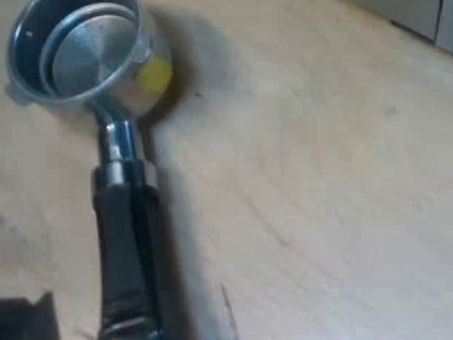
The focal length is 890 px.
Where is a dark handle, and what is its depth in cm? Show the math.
Pixel: (141, 324)
Endpoints: (102, 281), (173, 277)
Size in the image = sqrt((173 - 102)**2 + (281 - 277)**2) = 71 px
Real size ~ 2.8 cm
Depth = focal length * real size / size in the image = 890 * 2.8 / 71 = 35.1 cm
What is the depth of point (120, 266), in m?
0.338
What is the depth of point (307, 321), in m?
0.346
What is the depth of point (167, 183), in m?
0.374
